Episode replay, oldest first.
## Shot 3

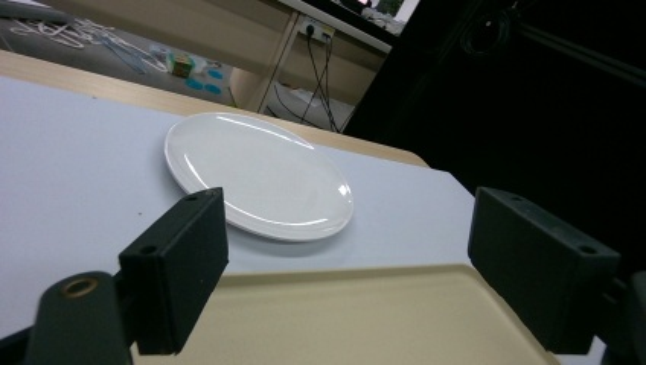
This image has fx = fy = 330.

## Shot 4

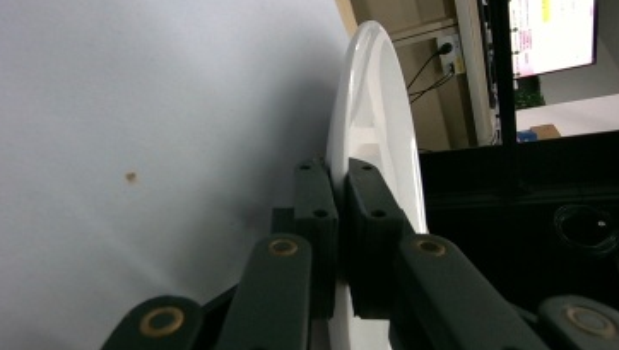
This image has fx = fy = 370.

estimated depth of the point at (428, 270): 64 millimeters.
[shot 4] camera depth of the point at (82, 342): 67 millimeters.
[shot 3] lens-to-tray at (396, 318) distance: 287 millimeters.
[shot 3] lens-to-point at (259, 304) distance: 231 millimeters.
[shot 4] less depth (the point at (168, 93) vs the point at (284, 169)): The point at (168, 93).
